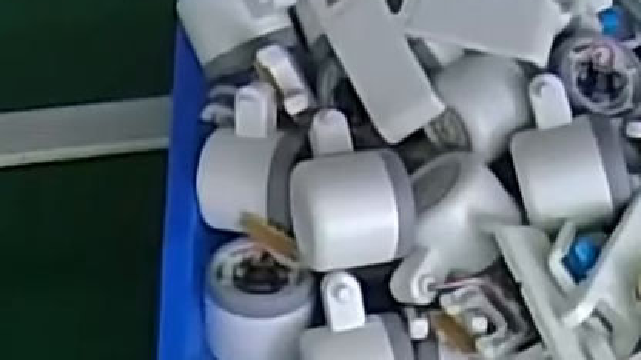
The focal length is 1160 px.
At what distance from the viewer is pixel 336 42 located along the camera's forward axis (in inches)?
25.61

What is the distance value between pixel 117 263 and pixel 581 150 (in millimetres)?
269

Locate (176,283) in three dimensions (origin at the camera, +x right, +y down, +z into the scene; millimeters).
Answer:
(-73, 53, 594)

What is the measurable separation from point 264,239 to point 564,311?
6.58 inches

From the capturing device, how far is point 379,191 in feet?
1.916

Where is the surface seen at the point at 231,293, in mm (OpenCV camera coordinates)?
(-45, 58, 598)

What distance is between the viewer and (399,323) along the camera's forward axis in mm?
597

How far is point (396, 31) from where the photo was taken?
63.5 centimetres

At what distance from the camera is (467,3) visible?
2.104 ft

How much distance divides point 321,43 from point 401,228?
137 mm

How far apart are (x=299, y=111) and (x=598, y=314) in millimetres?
189

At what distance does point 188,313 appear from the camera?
0.592 m

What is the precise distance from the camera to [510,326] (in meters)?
0.575

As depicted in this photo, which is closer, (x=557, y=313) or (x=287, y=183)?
(x=557, y=313)

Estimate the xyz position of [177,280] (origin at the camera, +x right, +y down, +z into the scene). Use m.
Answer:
(-0.073, 0.052, 0.595)

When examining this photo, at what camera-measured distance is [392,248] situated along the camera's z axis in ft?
1.924

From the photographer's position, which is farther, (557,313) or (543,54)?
(543,54)

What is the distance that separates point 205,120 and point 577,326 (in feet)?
0.804

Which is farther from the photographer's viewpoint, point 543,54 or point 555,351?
point 543,54

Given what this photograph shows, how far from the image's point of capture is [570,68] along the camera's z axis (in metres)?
0.637

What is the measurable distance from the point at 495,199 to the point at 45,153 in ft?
0.979
